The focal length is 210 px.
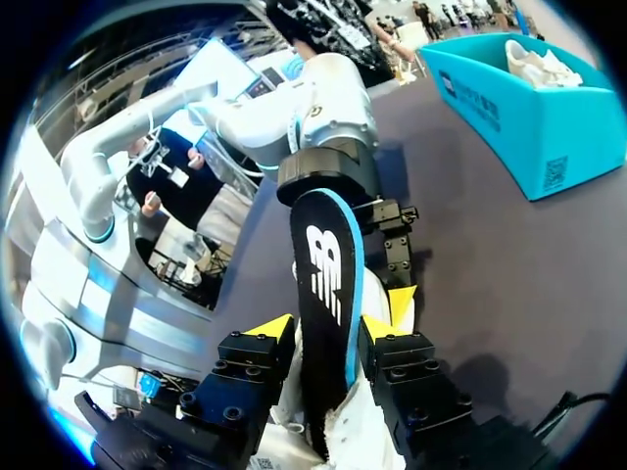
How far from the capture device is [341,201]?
10.4cm

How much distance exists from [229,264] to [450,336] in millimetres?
527

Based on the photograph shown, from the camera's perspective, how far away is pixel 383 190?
1.043 feet

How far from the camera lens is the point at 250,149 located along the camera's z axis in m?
0.280

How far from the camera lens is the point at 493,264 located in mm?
161

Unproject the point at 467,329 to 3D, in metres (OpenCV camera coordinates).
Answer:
(0.133, 0.084, 0.149)

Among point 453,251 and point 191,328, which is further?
point 191,328

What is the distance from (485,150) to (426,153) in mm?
105

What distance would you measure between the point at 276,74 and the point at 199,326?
17.157 ft

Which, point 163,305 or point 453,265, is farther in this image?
point 163,305

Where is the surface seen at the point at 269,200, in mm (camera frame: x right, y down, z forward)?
(-166, -117, 575)

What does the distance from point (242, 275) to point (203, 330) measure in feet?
1.457

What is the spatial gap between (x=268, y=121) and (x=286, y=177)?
0.545 ft

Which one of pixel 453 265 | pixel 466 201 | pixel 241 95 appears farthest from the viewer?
pixel 241 95

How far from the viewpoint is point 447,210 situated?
8.96 inches

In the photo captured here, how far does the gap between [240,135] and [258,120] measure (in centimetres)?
3.8

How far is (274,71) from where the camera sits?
11.684ft

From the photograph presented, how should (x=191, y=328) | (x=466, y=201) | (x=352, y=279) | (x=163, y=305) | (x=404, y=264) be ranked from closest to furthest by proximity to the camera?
(x=352, y=279) < (x=404, y=264) < (x=466, y=201) < (x=163, y=305) < (x=191, y=328)

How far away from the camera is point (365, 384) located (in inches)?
3.94

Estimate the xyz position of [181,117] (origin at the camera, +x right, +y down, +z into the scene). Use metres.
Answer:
(-1.377, -1.170, 1.321)

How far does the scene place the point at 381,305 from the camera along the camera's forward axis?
0.152 meters

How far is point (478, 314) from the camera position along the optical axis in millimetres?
149

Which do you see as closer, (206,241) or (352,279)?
(352,279)
